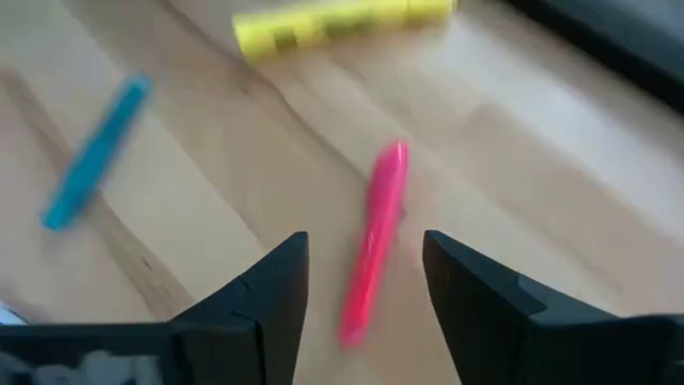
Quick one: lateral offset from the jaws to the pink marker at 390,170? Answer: Roughly 0.012 m right for the pink marker at 390,170.
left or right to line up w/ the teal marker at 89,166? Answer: It's left for the teal marker at 89,166.
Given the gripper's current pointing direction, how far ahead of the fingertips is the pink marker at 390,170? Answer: Roughly 0.055 m.
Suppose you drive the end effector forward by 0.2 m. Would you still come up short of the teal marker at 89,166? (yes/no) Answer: no
